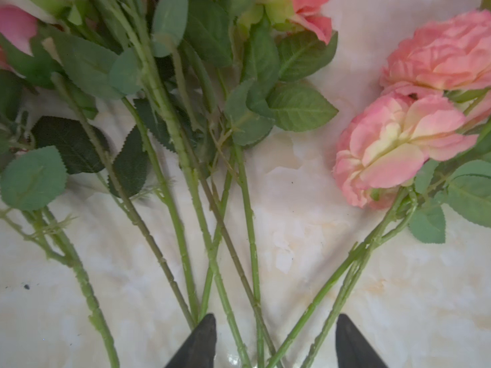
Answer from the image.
Where does the green stem seen at (170, 203) sit relative to the end effector, in its frame, along all three axes?
[A] 79 mm to the right, 7 mm up and 94 mm forward [B] 79 mm to the left, 7 mm up and 94 mm forward
B
